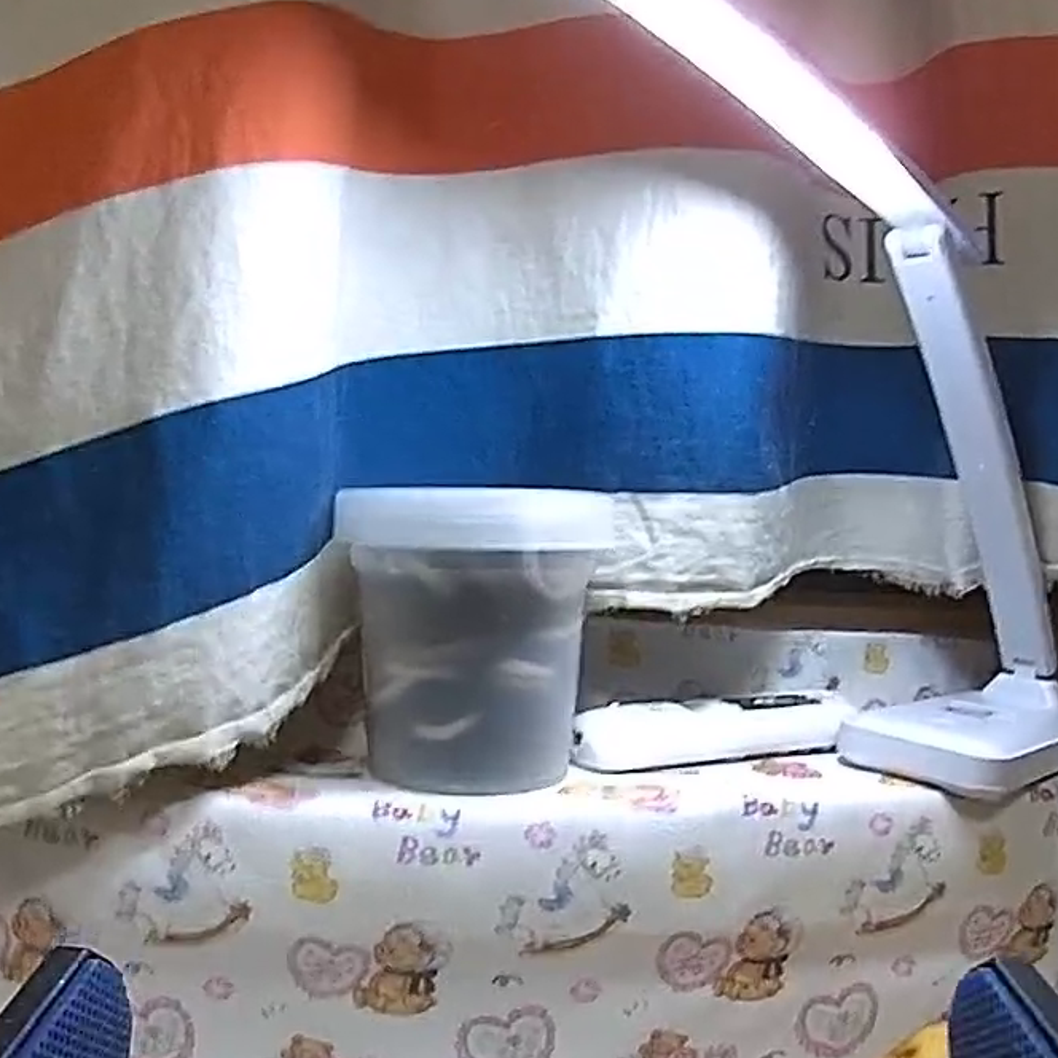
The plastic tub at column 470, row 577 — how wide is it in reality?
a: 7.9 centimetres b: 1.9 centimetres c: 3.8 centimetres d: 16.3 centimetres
a: 7.9 centimetres
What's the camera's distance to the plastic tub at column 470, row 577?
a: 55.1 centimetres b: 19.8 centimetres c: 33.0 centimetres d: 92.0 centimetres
c: 33.0 centimetres
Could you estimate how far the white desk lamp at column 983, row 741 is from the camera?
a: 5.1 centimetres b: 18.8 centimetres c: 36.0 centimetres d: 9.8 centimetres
c: 36.0 centimetres
